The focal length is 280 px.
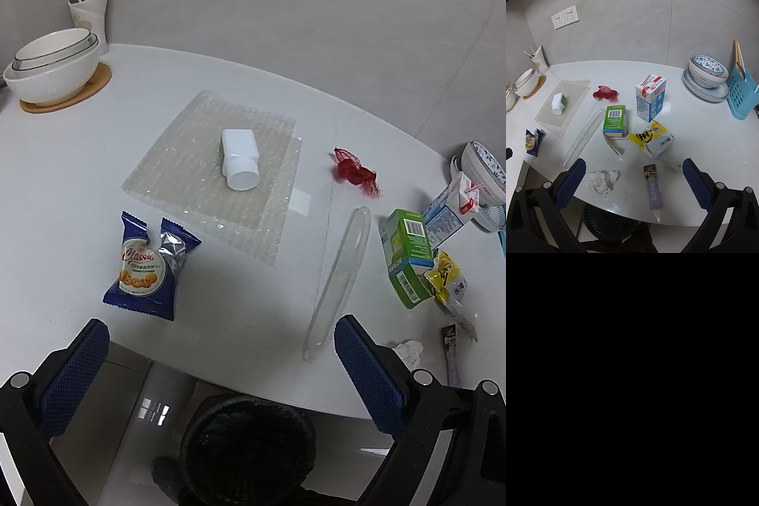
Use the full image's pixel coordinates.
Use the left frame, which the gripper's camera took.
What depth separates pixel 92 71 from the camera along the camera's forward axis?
33.9 centimetres

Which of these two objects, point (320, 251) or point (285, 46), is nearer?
point (320, 251)

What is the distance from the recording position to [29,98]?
0.28m

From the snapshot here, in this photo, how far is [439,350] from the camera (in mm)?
294

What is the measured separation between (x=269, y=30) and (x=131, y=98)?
0.952 ft

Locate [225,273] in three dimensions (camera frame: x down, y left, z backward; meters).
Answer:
(0.021, 0.027, -0.276)

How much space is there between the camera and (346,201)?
363mm

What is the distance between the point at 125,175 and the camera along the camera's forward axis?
301 mm

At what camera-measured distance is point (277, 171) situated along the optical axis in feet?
1.16

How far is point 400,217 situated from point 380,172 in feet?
0.47

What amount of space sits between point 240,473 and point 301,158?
0.75 m

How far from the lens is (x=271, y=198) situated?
331mm

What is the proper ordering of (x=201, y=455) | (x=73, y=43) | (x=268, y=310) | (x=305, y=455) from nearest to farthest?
(x=268, y=310) < (x=73, y=43) < (x=305, y=455) < (x=201, y=455)

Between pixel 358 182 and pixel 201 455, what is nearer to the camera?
pixel 358 182

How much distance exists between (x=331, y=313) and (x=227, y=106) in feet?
1.11

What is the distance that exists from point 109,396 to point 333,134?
64.6cm

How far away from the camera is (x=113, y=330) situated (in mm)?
225

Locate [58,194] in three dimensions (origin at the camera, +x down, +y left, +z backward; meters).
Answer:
(-0.070, 0.230, -0.270)

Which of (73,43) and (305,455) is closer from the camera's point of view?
(73,43)

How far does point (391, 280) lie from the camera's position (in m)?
0.32

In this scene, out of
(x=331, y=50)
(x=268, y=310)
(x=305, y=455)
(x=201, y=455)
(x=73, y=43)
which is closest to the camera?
(x=268, y=310)

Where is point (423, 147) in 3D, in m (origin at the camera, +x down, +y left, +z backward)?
(-0.227, -0.386, -0.509)

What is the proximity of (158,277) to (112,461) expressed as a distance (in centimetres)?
88.9
